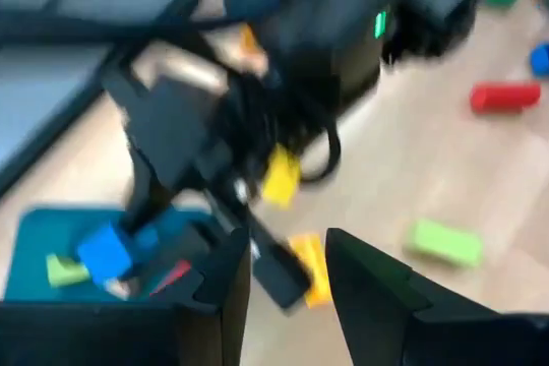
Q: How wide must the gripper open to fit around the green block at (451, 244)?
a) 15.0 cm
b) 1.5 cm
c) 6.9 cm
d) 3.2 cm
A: d
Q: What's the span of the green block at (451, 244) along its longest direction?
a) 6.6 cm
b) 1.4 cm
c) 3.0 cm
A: a
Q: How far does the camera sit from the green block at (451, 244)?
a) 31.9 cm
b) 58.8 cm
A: a
